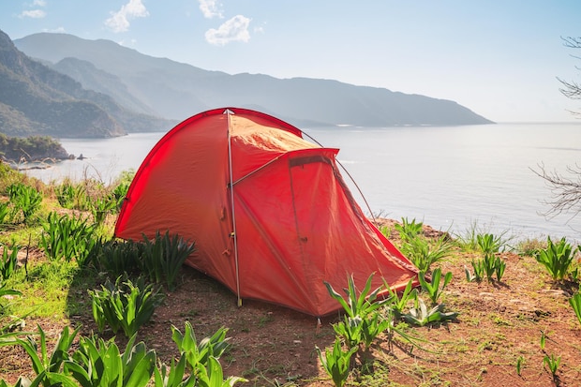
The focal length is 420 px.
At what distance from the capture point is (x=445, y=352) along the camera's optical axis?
3.36 metres

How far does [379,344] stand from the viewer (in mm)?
3499

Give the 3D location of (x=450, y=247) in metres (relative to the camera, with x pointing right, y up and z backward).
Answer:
(2.38, -0.81, -6.29)

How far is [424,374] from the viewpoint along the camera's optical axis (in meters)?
3.03

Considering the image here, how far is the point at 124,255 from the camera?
4627 millimetres

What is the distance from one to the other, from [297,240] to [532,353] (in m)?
2.22

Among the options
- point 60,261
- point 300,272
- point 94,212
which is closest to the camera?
point 300,272

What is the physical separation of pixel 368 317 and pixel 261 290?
3.99 feet

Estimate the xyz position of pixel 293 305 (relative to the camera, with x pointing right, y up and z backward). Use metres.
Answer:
(0.03, -1.09, -4.11)

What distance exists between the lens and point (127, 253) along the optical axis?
4670 millimetres

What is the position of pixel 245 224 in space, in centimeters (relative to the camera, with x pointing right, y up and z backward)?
(-48, -33, -451)

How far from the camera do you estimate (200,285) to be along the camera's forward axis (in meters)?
4.85

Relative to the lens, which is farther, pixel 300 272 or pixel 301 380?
pixel 300 272

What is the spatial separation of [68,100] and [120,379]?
76.7 m

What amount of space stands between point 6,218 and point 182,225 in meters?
3.37

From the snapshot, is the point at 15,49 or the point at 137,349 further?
the point at 15,49

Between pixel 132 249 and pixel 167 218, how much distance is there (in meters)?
0.83

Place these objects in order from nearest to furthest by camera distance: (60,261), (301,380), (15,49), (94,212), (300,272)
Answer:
(301,380)
(300,272)
(60,261)
(94,212)
(15,49)

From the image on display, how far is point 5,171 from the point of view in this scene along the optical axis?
33.1 feet

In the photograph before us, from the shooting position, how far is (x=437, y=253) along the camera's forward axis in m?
5.20

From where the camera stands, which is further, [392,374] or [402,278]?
[402,278]

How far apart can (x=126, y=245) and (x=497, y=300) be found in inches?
161

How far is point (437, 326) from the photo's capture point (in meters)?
3.86
